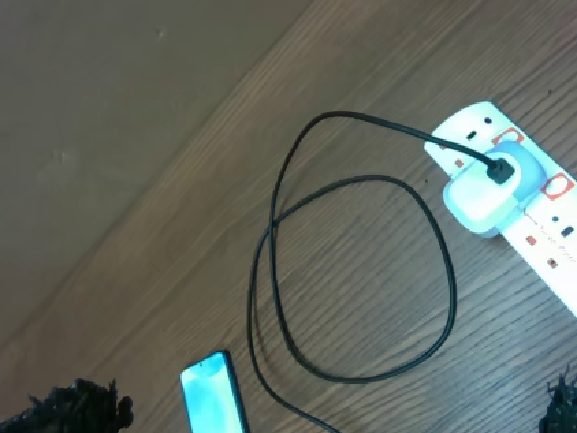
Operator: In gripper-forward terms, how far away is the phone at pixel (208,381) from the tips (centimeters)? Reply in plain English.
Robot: The remaining forward travel before the fingers are even with the phone at pixel (208,381) is 31.0 cm.
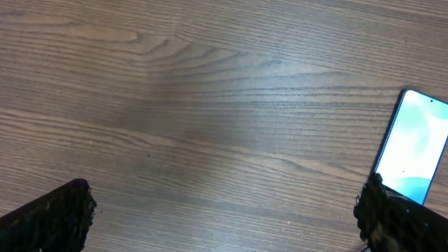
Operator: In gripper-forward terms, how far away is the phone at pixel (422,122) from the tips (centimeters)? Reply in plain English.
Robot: The remaining forward travel before the fingers are even with the phone at pixel (422,122) is 24.0 cm.
